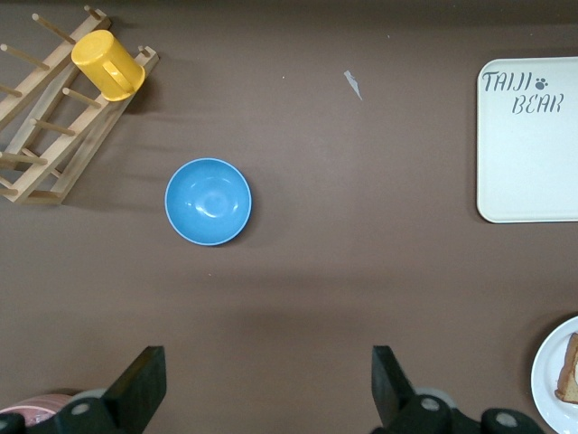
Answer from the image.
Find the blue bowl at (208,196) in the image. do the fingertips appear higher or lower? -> lower
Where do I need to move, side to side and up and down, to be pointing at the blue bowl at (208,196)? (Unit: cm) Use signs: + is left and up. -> (+12.7, +6.6)
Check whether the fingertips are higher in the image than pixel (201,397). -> yes
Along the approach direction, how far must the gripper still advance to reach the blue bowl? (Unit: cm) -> 41.6
